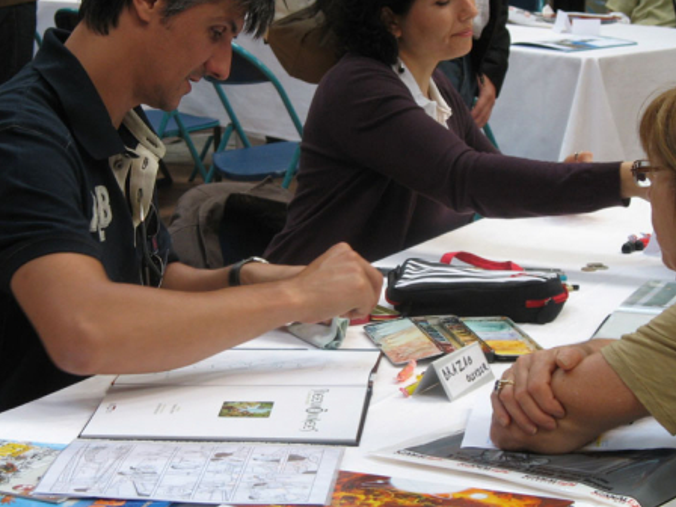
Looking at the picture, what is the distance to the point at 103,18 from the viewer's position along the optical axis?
1397mm

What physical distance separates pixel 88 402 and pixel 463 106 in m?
1.37

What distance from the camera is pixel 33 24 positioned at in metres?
4.01

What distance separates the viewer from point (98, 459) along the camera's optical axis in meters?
1.05

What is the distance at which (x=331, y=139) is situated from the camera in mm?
2089

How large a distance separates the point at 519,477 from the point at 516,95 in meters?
2.73

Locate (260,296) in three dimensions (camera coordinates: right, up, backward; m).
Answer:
(-0.10, -0.05, -1.28)

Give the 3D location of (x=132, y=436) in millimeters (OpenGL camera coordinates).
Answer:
(-219, -195, -1111)

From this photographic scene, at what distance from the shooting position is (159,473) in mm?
1020

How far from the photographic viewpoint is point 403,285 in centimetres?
154

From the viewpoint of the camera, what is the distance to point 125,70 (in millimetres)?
1420

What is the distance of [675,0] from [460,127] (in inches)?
118

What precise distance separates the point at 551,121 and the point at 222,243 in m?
1.55

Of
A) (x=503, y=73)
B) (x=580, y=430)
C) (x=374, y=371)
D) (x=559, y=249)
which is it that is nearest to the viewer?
(x=580, y=430)

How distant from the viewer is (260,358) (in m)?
1.36

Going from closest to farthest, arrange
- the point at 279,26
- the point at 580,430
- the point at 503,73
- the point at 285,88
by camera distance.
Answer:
the point at 580,430 < the point at 279,26 < the point at 503,73 < the point at 285,88

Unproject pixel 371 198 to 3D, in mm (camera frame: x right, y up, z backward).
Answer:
(69, 111, -2095)

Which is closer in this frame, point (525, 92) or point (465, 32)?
point (465, 32)

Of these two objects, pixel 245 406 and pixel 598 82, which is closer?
pixel 245 406

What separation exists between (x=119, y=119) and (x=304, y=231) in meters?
0.71

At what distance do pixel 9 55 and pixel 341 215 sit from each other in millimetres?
2281

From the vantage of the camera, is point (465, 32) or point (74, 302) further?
point (465, 32)

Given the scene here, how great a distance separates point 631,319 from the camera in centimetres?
146
